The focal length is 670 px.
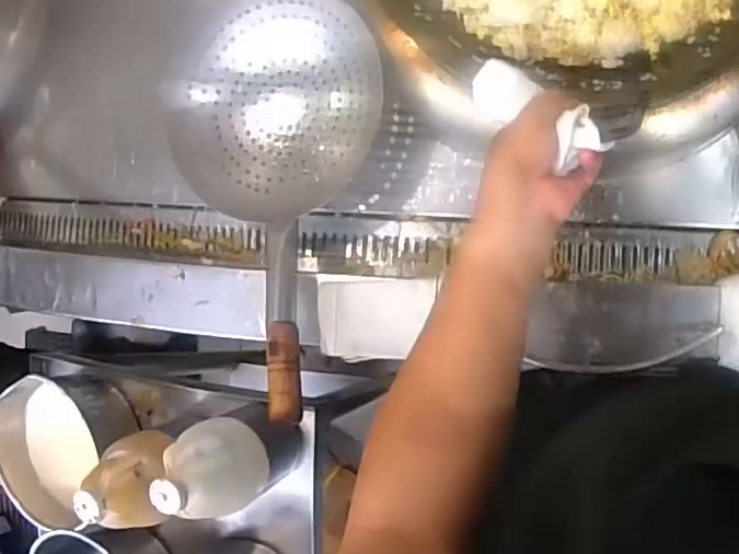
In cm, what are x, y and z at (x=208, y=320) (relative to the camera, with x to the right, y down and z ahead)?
(-19.0, 5.2, 76.7)

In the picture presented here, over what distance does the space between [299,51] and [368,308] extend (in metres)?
0.30

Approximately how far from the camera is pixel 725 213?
0.69 meters

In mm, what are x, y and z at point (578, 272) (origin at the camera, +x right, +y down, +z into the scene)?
(232, -5, 722)

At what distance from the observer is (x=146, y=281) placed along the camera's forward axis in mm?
774

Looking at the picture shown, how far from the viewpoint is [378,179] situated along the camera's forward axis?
76.6 cm

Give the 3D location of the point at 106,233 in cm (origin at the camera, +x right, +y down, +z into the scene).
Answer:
(-36.6, -5.0, 87.4)

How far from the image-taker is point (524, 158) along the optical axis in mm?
459

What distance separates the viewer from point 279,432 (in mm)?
728

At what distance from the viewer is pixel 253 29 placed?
0.74 meters

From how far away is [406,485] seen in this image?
391mm

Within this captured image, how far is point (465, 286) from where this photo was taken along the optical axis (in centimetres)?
44.3

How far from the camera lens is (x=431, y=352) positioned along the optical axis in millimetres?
436
